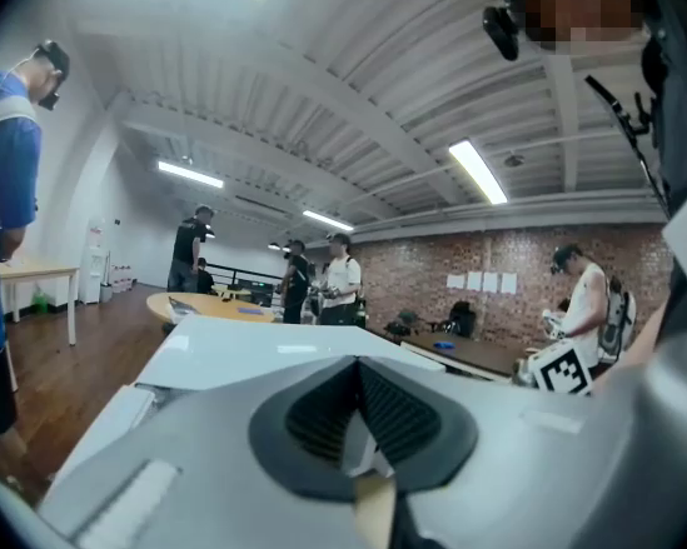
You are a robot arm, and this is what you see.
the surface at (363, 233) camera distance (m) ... 5.02
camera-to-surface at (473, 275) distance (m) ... 2.66
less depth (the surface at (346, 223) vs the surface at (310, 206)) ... surface at (346, 223)
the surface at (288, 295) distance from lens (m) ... 2.45
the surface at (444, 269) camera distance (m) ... 3.10
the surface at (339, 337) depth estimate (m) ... 0.42
